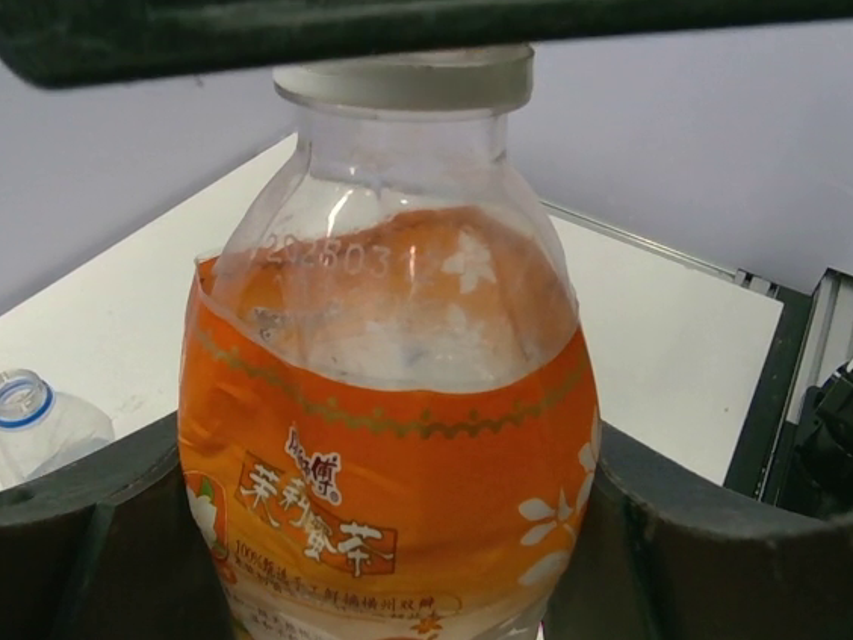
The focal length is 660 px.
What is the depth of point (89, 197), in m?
0.734
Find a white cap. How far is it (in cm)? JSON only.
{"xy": [465, 79], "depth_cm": 7.3}
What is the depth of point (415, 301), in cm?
7.3
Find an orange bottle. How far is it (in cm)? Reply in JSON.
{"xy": [389, 394], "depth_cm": 7.0}
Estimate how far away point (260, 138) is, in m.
0.934
